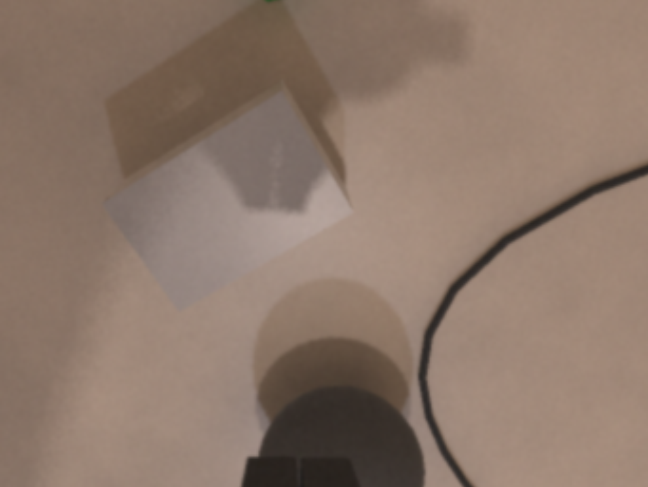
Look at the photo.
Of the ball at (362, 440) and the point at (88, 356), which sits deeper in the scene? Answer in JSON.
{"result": "point at (88, 356)"}
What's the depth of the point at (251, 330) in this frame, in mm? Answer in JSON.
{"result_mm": 250}
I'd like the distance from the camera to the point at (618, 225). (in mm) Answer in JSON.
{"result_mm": 244}
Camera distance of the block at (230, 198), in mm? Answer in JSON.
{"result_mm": 204}
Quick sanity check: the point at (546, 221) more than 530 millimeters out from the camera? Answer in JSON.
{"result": false}
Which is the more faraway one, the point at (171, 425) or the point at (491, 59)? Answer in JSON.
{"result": "point at (171, 425)"}
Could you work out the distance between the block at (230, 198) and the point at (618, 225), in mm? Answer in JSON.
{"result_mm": 133}
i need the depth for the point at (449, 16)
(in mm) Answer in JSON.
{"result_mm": 219}
